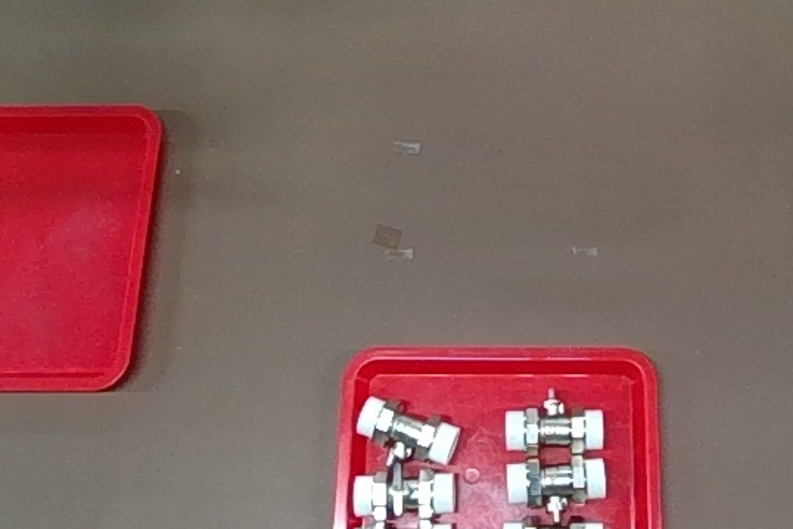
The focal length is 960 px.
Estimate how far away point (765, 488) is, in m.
1.022
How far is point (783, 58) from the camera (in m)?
1.186
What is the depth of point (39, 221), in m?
1.115
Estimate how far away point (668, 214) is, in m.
1.118
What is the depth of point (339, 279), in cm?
109.6
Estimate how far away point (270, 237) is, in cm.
111.5
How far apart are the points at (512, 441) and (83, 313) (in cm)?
50.8
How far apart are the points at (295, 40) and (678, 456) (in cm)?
67.4
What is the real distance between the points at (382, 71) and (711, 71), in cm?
40.5
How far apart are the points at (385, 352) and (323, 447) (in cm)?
11.9
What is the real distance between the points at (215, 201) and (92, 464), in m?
0.316
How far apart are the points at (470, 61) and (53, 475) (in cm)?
65.8
